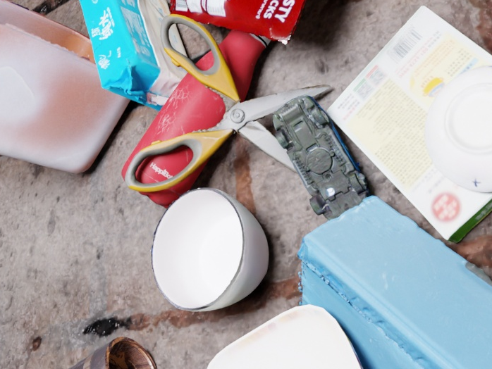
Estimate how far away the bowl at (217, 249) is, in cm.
62.8
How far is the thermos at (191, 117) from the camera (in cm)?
69.6
